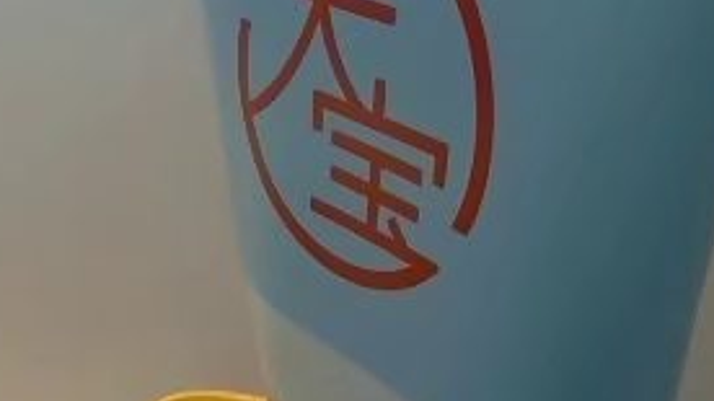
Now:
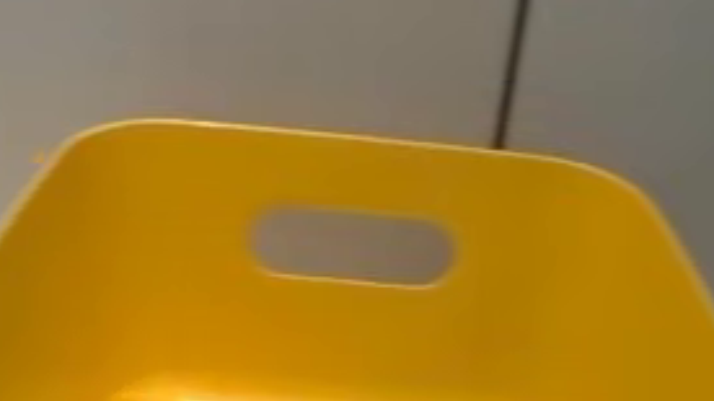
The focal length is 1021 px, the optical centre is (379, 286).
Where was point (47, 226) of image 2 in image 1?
out of view
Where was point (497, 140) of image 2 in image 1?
out of view
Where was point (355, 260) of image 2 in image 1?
out of view
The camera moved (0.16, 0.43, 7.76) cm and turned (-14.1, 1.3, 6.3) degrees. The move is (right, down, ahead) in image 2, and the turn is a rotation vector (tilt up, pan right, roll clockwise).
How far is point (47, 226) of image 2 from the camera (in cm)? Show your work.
Match in image 1: out of view, so can't triangulate
Depth by eye ≈ 32.0 cm
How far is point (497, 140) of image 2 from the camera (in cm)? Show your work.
Match in image 1: out of view, so can't triangulate
Depth by eye ≈ 40.7 cm
